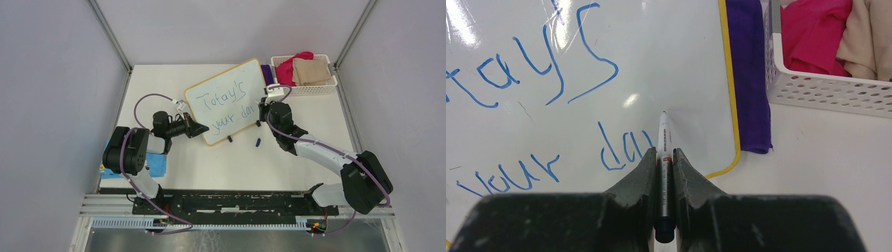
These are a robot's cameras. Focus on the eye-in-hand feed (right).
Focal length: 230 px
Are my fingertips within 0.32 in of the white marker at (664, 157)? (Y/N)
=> N.
